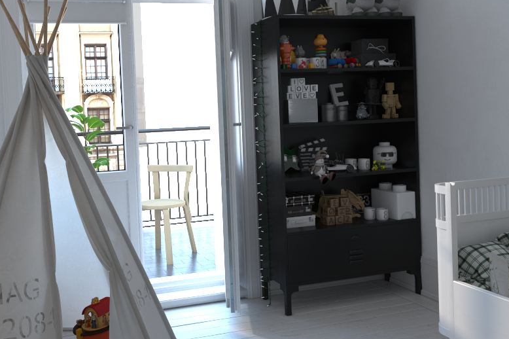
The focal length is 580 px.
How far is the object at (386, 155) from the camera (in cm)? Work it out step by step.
Edge pixels: (386, 141), (386, 169)
Actual size ≈ 17.1 cm
Size in pixels = 169 − 141 = 28 px
Depth = focal length × actual size / size in pixels = 580 × 17.1 / 28 = 354.2 cm
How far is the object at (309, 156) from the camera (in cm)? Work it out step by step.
Edge pixels: (309, 141), (309, 171)
Actual size ≈ 18.0 cm
Size in pixels = 171 − 141 = 30 px
Depth = focal length × actual size / size in pixels = 580 × 18.0 / 30 = 348.0 cm
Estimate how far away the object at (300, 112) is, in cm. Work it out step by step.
Edge pixels: (287, 110), (317, 110)
Actual size ≈ 17.4 cm
Size in pixels = 317 − 287 = 30 px
Depth = focal length × actual size / size in pixels = 580 × 17.4 / 30 = 336.4 cm
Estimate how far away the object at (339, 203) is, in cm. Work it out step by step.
Edge pixels: (318, 203), (364, 204)
Actual size ≈ 28.3 cm
Size in pixels = √((364 − 318)² + (204 − 203)²) = 46 px
Depth = focal length × actual size / size in pixels = 580 × 28.3 / 46 = 356.8 cm
